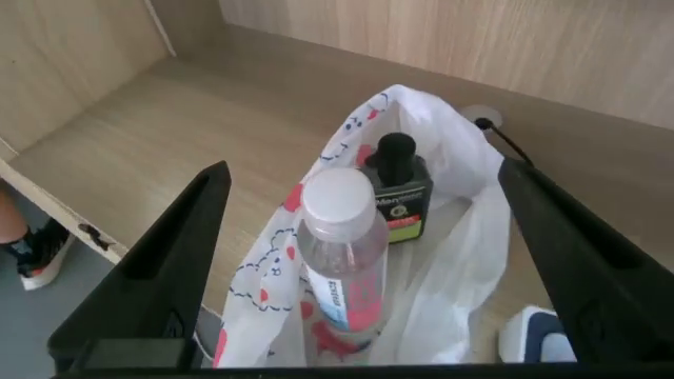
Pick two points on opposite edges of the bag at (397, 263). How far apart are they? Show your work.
Real span ≈ 18.1 cm
Edge pixels: (277, 210), (482, 302)
Span in pixels = √((482 − 277)² + (302 − 210)²) = 225 px
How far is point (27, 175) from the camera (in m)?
0.49
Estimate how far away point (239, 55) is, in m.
0.66
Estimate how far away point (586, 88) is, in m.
0.46
